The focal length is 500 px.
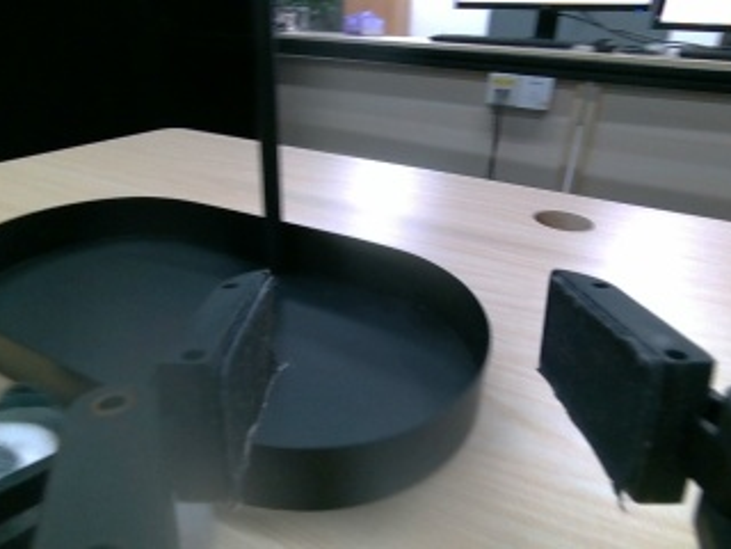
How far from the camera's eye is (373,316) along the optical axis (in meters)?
0.270

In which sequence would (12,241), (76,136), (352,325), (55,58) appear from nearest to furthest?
(352,325), (12,241), (55,58), (76,136)

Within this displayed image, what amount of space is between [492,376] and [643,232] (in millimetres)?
257

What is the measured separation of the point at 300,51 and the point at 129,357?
1.551m

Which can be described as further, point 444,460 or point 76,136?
point 76,136

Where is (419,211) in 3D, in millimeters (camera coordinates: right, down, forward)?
(47, -55, 435)

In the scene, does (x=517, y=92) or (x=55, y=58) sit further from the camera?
(x=517, y=92)

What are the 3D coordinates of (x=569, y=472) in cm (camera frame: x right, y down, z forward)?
(7.6, 7.4, 18.5)

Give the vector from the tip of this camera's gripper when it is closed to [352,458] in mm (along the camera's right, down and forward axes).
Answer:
(-13, 51, 43)

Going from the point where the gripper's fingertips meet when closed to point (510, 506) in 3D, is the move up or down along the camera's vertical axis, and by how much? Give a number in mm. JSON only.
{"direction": "down", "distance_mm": 74}

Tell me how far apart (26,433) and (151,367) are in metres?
0.100

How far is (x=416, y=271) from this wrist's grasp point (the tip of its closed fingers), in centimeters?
15.9

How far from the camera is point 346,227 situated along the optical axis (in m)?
0.396

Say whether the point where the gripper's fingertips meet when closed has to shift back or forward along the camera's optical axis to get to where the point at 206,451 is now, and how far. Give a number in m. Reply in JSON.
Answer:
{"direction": "back", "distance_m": 0.041}

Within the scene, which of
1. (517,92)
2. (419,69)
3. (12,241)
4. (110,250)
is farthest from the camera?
(419,69)

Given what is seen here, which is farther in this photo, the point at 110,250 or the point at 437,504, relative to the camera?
the point at 110,250

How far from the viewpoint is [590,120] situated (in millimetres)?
1324

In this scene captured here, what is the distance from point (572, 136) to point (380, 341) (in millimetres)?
1317

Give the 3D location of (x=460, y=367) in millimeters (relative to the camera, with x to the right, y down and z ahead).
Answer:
(44, 43, 231)

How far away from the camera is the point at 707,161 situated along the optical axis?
3.969 feet

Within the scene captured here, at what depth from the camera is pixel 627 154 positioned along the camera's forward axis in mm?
1308

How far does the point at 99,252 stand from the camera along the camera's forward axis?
0.332 m

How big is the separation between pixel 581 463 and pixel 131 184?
44.2 cm

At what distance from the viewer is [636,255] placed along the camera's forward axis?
0.364 metres

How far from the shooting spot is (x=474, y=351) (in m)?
0.234

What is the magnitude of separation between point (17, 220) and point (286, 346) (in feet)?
0.651

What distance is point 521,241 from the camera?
0.381 m
